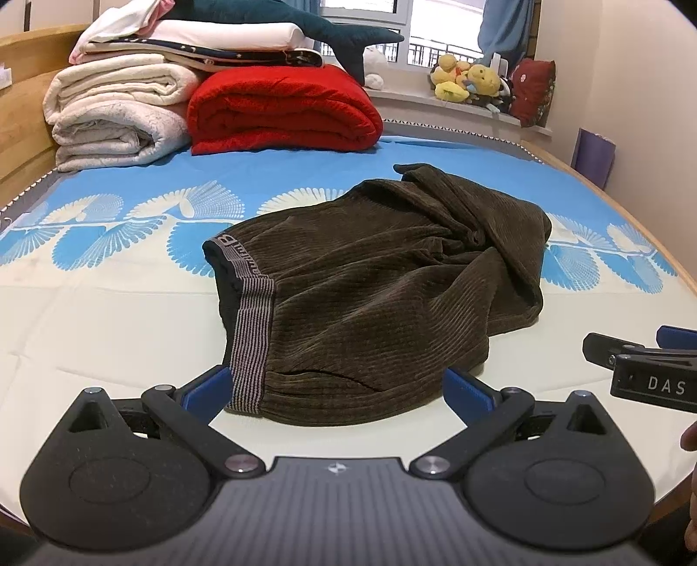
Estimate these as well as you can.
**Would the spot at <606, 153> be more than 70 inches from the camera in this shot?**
no

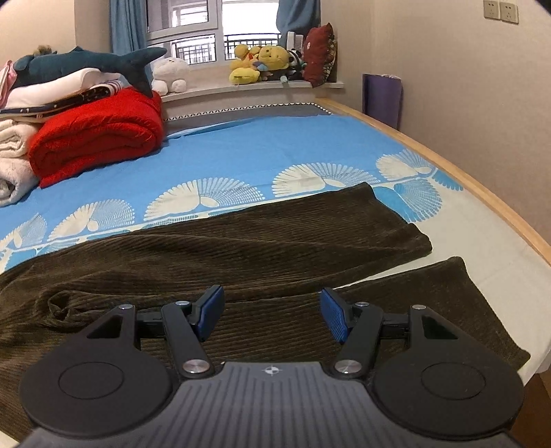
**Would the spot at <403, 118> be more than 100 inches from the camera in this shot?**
no

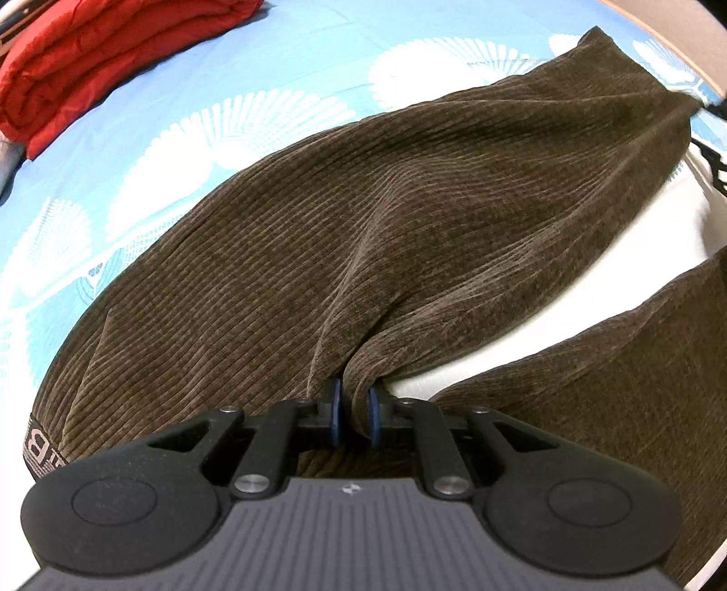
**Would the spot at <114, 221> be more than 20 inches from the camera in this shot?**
no

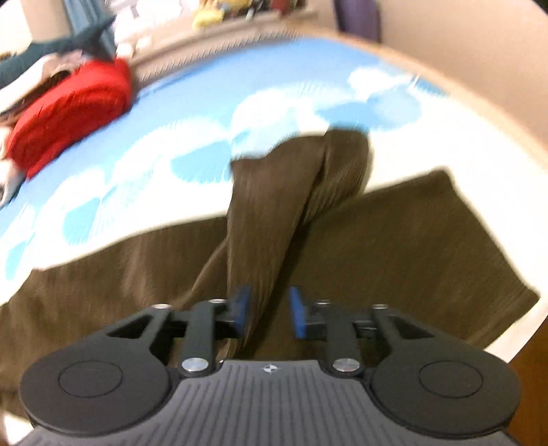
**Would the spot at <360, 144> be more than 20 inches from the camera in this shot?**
no

